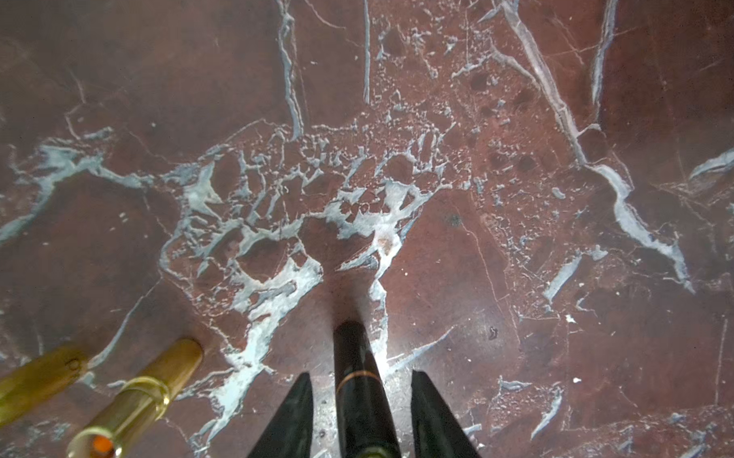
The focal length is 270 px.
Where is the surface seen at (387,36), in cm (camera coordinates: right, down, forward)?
(1.1, -9.7, 14.7)

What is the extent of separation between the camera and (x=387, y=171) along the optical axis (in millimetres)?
153

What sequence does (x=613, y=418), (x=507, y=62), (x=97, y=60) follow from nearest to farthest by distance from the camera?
(x=97, y=60)
(x=507, y=62)
(x=613, y=418)

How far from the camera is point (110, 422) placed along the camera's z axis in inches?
3.69

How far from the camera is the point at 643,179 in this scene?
0.581 feet

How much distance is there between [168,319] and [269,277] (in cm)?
5.7

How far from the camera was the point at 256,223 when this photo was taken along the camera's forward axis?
14.5 cm

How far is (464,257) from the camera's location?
164 millimetres

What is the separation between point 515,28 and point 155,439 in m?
0.296

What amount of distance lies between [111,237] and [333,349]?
0.424 feet

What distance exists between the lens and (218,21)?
0.135m

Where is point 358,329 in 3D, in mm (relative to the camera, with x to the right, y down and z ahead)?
(-5, 52, 150)

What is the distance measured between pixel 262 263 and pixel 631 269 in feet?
0.765

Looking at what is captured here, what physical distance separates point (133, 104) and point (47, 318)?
111mm

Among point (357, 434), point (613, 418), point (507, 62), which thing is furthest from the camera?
point (613, 418)

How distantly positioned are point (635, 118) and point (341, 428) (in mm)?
232

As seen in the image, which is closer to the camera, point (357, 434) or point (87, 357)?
point (357, 434)

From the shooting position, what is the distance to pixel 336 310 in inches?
6.12

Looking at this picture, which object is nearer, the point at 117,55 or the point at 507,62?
the point at 117,55

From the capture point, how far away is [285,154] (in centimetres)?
14.5

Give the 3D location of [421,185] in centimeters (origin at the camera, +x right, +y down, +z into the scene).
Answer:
(3.1, -2.3, 15.7)

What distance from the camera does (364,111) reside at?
14.9cm
